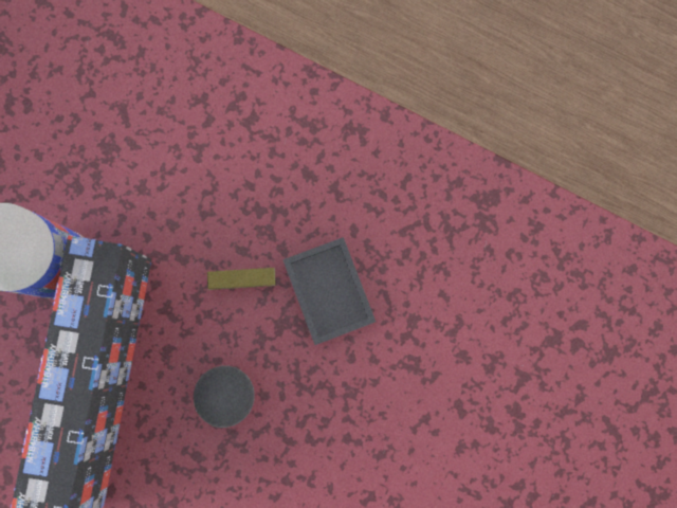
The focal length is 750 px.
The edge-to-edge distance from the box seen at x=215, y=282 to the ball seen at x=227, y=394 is 7 cm.
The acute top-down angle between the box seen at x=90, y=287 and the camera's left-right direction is 81°.
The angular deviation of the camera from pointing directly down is 7°.
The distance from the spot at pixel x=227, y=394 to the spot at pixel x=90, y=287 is 15 cm.
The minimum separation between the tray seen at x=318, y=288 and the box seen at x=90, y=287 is 13 cm.
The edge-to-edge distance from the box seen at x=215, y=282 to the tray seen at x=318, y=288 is 1 cm.
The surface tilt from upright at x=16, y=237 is 28°.
